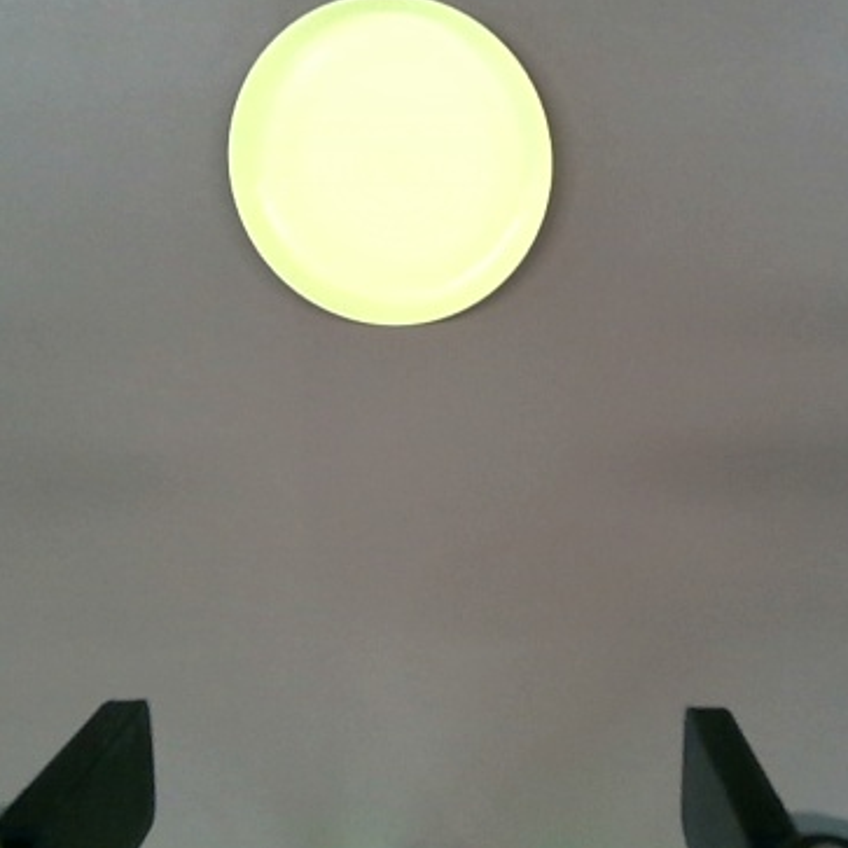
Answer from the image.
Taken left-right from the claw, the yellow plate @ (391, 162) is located 4.2 centimeters left.
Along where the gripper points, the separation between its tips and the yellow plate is 38.6 centimeters.
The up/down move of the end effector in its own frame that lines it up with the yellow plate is 15.6 centimeters up.
